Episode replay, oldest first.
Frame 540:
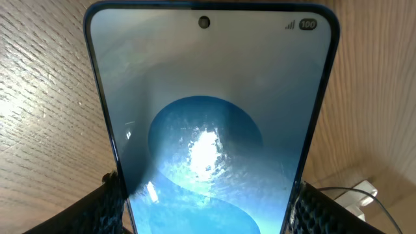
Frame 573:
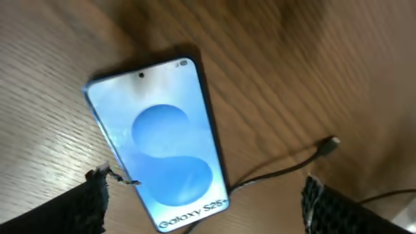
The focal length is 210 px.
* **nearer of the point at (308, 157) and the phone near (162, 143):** the phone near (162, 143)
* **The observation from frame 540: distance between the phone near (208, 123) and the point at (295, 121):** 3.1 cm
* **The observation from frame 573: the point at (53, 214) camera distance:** 6.4 cm
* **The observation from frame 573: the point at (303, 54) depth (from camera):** 18.6 cm
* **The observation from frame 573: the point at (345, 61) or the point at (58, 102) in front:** the point at (58, 102)
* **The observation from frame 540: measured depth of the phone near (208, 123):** 7.7 cm
